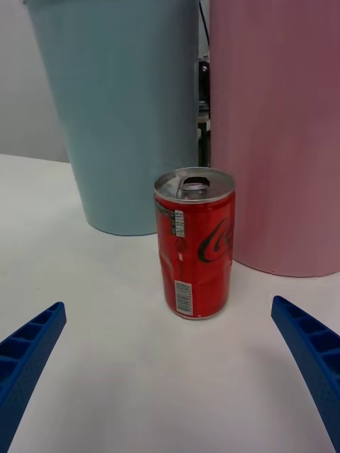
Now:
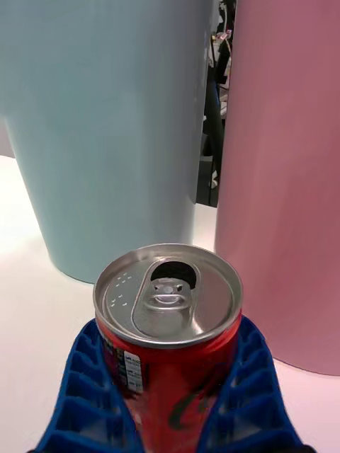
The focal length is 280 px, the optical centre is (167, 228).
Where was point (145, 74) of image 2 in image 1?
[154, 73]
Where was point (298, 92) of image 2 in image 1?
[241, 74]
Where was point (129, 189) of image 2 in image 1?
[146, 154]
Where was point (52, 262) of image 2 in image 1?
[88, 222]
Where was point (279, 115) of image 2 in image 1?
[234, 89]
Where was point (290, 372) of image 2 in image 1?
[264, 276]
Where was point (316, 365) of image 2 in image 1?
[281, 268]
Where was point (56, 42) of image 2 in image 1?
[99, 57]
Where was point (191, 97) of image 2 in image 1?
[186, 88]
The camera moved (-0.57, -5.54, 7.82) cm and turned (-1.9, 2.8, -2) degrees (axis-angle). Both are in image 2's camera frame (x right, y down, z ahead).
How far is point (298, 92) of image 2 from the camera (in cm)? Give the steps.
Match in image 1: (241, 74)
Lens distortion: small
Corrected for the turn = (241, 74) rotated by (1.9, -2.8, 2) degrees = (233, 66)
Disparity in x = 233 - 298 = -65 px
Pixels from centre = 233 - 167 = 66 px
Depth = (focal length × move right - pixels from centre × move ahead) / disparity = (280 × (-0.57) - 66 × 7.82) / (-65) = (-159.6 - 516.12) / (-65) = -675.72 / (-65) = 10.4 cm
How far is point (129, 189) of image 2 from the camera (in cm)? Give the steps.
Match in image 1: (146, 154)
Lens distortion: small
Corrected for the turn = (146, 154) rotated by (1.9, -2.8, 2) degrees = (135, 143)
Disparity in y = 143 - 189 = -46 px
Pixels from centre = 143 - 228 = -85 px
Depth = (focal length × move down - pixels from centre × move ahead) / disparity = (280 × (-5.54) - (-85) × 7.82) / (-46) = (-1551.2 - (-664.7)) / (-46) = -886.5 / (-46) = 19.3 cm
